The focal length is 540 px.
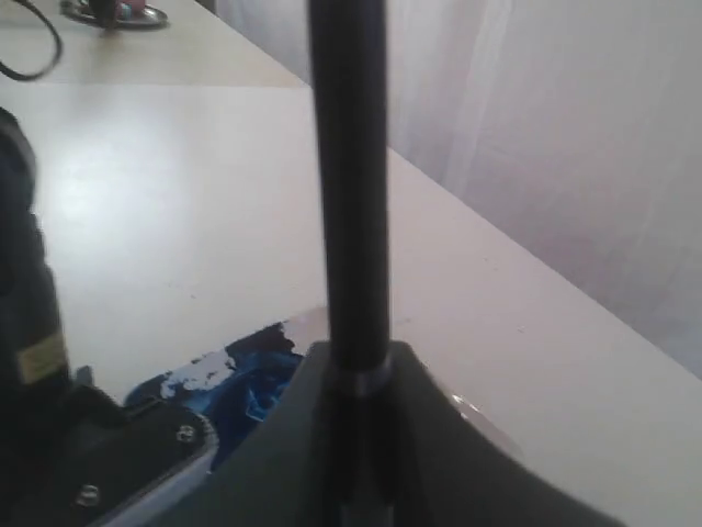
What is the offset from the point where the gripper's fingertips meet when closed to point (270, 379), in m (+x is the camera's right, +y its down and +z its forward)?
(-0.068, 0.084, 0.334)

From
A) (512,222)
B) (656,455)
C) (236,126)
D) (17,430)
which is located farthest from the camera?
(236,126)

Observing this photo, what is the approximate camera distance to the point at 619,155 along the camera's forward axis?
27.38 inches

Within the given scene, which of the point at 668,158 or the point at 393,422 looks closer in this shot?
the point at 393,422

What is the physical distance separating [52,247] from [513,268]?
55.6 centimetres

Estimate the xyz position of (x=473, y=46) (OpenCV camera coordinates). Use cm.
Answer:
(20.5, -32.1, 90.4)

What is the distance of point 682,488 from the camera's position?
450 millimetres

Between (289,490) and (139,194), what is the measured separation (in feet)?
2.298

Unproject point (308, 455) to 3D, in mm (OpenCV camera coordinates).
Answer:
(-6, 31, 77)

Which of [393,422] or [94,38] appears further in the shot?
[94,38]

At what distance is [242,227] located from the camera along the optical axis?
685mm

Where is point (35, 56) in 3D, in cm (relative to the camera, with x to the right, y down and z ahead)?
(-65.7, -38.2, 113.9)

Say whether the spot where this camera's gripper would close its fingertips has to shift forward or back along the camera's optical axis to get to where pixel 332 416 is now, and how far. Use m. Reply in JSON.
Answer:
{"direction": "back", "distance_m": 0.024}

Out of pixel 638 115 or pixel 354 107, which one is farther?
pixel 638 115

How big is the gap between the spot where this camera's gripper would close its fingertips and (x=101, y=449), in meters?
0.192

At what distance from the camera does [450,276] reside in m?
0.678

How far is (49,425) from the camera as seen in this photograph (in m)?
0.255

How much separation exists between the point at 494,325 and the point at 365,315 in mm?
542

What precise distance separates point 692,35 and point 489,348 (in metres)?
0.409

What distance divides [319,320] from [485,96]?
53.6 centimetres

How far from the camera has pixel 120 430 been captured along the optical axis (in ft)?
0.877

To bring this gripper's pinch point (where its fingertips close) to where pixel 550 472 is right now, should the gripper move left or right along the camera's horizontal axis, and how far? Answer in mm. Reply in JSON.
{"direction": "right", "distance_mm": 160}

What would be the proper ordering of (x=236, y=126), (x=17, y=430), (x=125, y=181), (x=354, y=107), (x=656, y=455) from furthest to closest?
(x=236, y=126), (x=125, y=181), (x=656, y=455), (x=17, y=430), (x=354, y=107)

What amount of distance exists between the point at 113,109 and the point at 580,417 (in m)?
0.869

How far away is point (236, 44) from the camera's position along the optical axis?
1.597 m

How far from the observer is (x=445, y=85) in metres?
0.977

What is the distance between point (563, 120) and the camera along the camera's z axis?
0.763 meters
